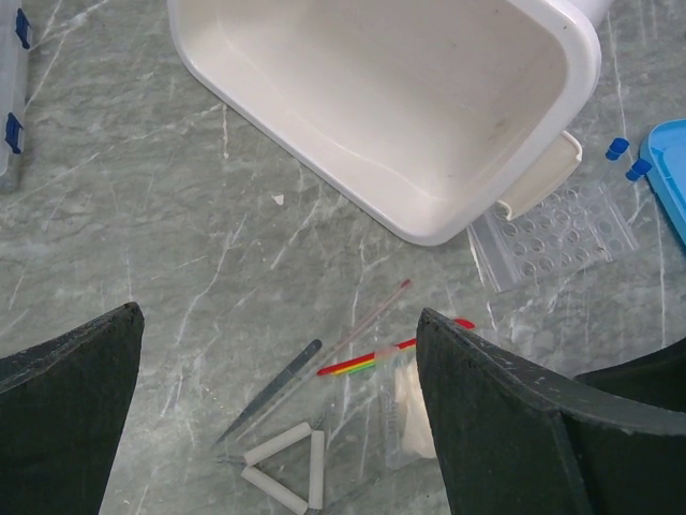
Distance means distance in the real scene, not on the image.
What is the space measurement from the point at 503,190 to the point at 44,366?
0.317 meters

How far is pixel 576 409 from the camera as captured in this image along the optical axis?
0.074m

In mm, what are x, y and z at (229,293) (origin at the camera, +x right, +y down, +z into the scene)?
(-98, 31, 391)

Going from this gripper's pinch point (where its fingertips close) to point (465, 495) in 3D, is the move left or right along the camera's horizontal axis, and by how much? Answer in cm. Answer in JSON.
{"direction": "right", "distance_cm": 4.9}

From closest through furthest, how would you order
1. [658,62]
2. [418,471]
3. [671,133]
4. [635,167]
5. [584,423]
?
[584,423]
[418,471]
[635,167]
[671,133]
[658,62]

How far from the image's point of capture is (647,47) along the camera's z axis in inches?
23.81

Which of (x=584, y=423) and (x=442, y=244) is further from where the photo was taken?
(x=442, y=244)

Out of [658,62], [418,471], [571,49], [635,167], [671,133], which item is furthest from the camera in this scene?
[658,62]

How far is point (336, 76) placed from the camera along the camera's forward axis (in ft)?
1.567

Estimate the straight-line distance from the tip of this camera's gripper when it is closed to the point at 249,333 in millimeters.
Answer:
246

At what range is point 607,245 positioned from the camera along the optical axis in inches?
19.09

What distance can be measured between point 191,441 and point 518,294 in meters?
0.315

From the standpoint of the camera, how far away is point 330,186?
0.450 meters

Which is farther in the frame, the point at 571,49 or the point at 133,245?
the point at 133,245

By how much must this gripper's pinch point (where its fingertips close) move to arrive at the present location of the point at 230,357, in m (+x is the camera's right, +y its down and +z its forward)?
(-0.071, 0.064, 0.225)

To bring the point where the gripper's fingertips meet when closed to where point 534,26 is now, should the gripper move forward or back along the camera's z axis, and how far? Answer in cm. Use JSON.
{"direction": "forward", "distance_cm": 11.7}

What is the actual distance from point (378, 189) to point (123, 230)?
23.6 centimetres

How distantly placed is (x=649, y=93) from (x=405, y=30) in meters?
0.391

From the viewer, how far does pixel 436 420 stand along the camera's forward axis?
0.423ft

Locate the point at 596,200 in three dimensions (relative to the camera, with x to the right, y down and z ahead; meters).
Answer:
(0.261, -0.059, 0.503)

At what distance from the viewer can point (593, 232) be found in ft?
1.600

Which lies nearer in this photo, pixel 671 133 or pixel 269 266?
pixel 269 266

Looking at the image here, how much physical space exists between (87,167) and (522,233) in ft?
1.375

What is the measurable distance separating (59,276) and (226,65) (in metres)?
0.260

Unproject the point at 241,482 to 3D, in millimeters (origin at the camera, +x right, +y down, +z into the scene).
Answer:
(-77, 170, 342)

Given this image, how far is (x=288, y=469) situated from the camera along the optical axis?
1.154ft

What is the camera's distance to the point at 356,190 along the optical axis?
1.451 feet
